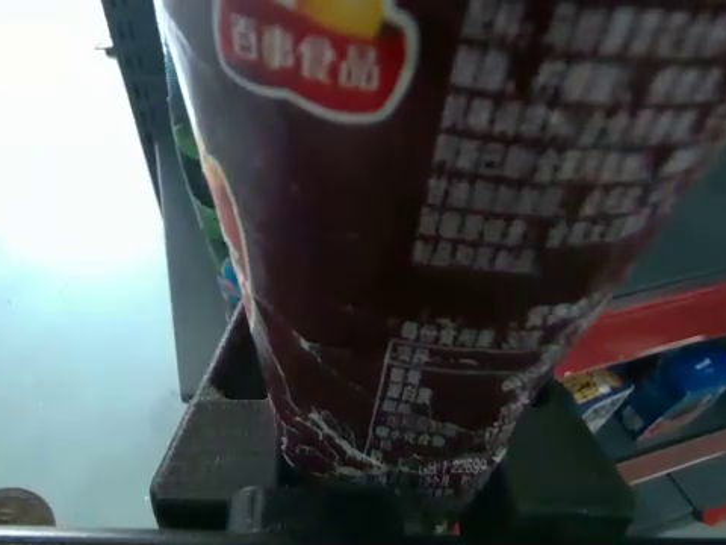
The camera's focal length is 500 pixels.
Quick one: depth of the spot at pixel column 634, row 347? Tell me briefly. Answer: I'd say 35.2 centimeters.
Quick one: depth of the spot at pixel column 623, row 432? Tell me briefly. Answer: I'd say 71.9 centimeters.
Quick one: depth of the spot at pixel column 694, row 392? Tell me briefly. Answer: I'd say 63.0 centimeters.
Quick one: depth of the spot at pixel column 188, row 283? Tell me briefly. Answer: I'd say 31.5 centimeters.
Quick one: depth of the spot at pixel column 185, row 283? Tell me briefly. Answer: I'd say 31.6 centimeters.
